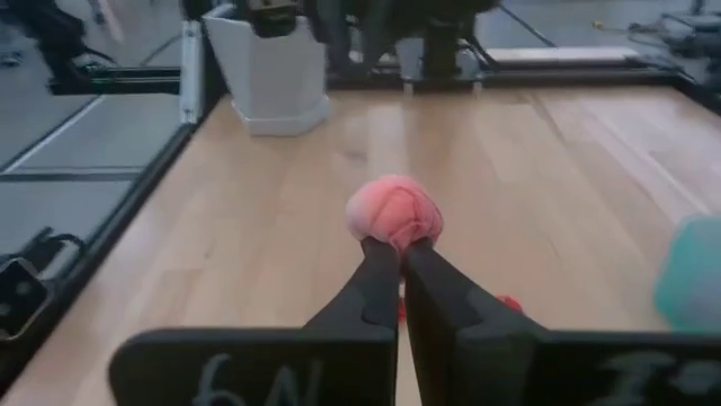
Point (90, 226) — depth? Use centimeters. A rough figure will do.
35 centimeters

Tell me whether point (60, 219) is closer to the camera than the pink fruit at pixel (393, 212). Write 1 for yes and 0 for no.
0

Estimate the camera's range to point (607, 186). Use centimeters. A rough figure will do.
38 centimeters

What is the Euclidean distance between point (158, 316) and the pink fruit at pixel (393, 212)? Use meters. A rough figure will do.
0.25 meters

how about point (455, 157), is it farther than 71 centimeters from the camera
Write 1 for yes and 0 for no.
0

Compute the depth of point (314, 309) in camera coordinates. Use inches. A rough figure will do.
11 inches

